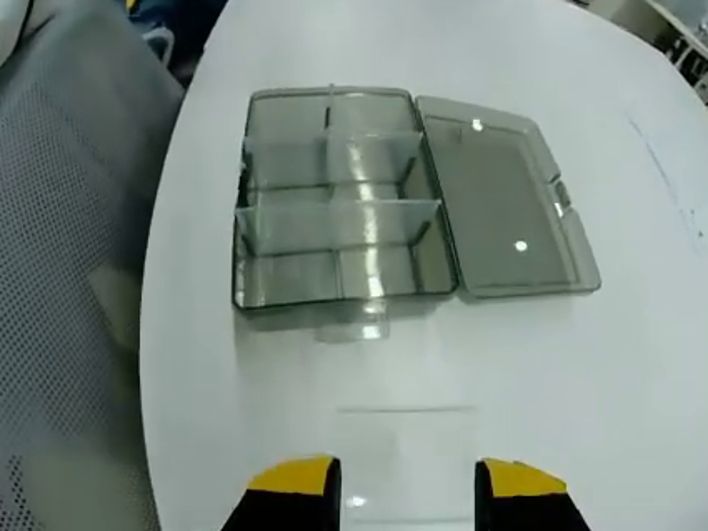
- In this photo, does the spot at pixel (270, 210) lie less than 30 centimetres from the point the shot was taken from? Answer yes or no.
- yes
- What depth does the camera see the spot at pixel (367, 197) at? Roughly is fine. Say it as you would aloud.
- twenty-five centimetres
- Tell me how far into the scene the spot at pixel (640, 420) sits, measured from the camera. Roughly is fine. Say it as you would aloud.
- nineteen centimetres
